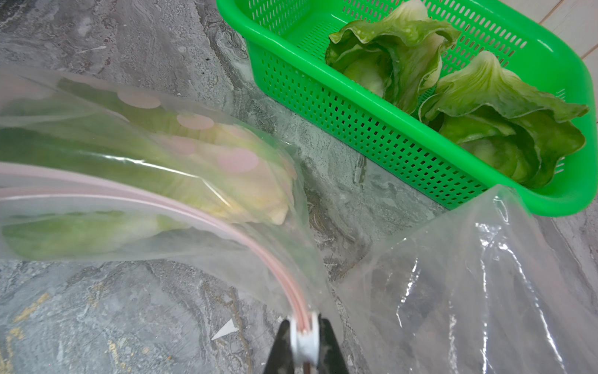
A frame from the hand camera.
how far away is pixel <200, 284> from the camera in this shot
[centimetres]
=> about 21.2 centimetres
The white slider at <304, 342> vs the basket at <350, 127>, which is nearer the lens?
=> the white slider
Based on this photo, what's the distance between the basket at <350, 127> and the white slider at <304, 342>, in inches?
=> about 8.8 inches
